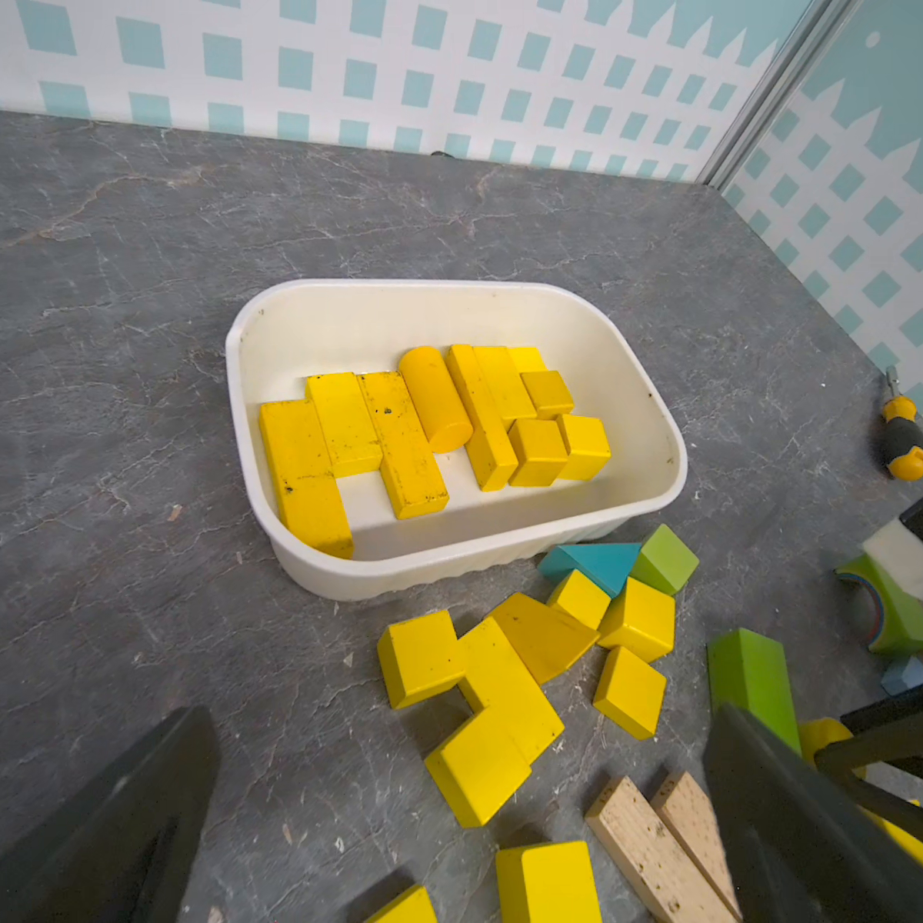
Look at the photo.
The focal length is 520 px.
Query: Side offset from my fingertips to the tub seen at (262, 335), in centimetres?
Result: left: 10.2 cm
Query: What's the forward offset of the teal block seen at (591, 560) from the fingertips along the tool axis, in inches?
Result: about 6.6 in
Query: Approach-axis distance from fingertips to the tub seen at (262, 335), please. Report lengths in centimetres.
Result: about 20.6 cm
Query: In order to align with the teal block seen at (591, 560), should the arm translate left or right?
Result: right
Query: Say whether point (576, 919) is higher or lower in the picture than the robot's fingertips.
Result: lower
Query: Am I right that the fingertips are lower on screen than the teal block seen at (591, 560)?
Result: yes
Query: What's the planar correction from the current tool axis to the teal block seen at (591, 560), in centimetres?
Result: right: 7.5 cm / down: 9.3 cm
